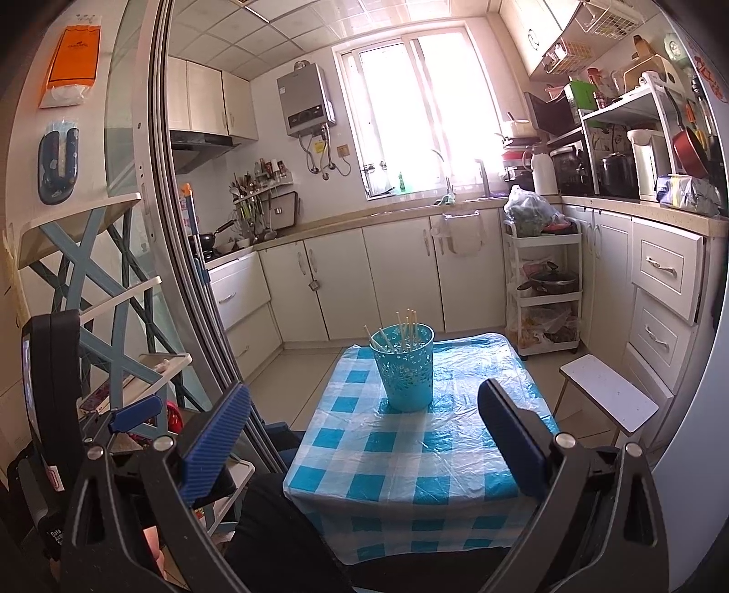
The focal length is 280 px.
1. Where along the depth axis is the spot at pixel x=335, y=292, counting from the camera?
Maybe 1.67 metres.
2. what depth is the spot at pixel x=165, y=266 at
Estimated at 0.49 metres.
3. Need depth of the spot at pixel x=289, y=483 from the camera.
Looks like 0.42 metres.
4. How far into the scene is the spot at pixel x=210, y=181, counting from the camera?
It's roughly 1.91 metres from the lens.
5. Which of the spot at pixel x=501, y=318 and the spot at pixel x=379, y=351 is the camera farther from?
the spot at pixel x=501, y=318
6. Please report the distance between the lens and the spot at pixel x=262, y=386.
1.56 metres from the camera.
